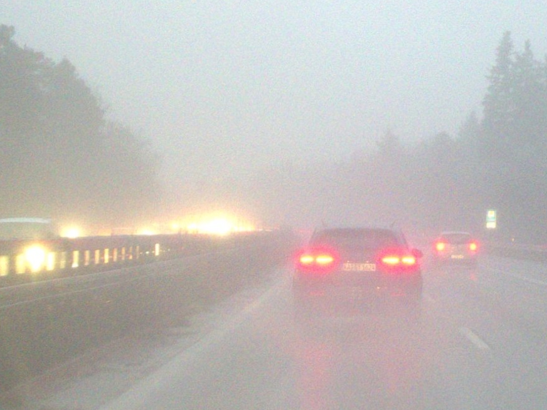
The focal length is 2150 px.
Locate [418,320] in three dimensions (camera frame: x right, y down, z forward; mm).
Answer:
(1991, 1569, 29497)

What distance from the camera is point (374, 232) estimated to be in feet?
96.9

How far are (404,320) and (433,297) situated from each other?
19.8 inches

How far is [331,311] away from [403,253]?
127 cm

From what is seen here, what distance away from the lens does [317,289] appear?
2947 centimetres

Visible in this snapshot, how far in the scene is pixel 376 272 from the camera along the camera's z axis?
29565mm

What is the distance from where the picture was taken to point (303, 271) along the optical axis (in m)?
29.5

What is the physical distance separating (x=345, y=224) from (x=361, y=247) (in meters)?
0.37

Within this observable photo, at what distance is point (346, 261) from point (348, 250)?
160 mm

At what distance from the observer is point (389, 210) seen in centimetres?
2973

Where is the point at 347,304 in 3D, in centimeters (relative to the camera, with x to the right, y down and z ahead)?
(101, 136, 2950)

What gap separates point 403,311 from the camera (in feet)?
96.7

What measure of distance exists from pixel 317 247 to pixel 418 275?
56.8 inches

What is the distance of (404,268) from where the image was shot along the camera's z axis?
2948 centimetres

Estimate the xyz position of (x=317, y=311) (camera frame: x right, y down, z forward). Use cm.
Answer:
(60, 145, 2942)

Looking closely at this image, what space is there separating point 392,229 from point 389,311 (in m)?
1.12

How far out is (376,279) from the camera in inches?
1161

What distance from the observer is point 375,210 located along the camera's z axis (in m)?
29.6
